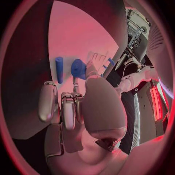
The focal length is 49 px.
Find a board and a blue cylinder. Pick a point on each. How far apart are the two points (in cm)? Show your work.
Board: pixel (80, 33), depth ≈ 7.3 cm
Blue cylinder: pixel (59, 69), depth ≈ 7.9 cm
Difference across the image ≈ 7.1 cm
Depth difference = 7.9 - 7.3 = 0.6 cm
Total distance = √(difference across the image² + depth difference²) = √(7.1² + 0.6²) = 7.1 cm
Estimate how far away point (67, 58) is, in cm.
9.6
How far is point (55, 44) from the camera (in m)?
0.06
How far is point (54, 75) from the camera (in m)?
0.10
